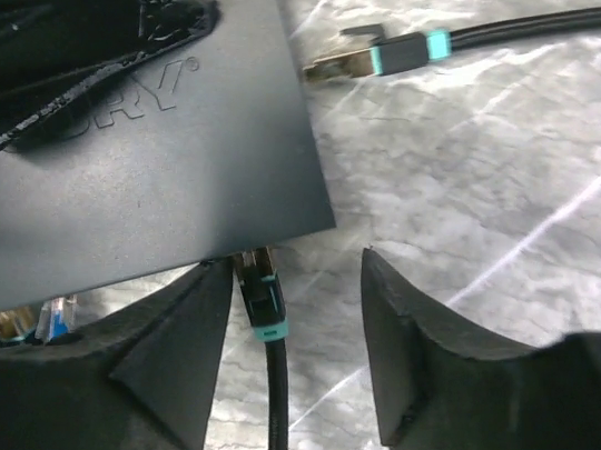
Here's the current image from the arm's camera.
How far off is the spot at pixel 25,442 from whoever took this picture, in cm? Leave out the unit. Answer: 5.1
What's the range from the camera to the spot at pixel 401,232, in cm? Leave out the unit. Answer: 15.2
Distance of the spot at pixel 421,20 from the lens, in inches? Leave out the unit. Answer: 5.2
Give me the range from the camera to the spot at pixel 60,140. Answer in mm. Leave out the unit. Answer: 120
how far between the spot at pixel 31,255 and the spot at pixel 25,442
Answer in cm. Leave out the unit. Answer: 9.3
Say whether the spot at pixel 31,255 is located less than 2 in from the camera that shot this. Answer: no
